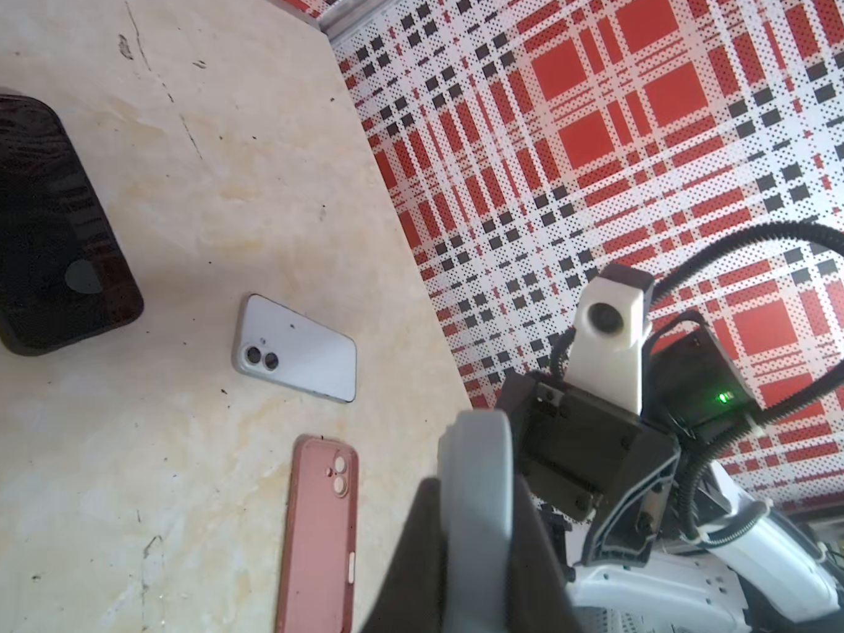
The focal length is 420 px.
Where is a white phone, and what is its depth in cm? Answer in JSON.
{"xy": [291, 352], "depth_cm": 40.2}
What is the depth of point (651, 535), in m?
0.223
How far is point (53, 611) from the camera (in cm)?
21.7
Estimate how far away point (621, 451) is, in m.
0.247
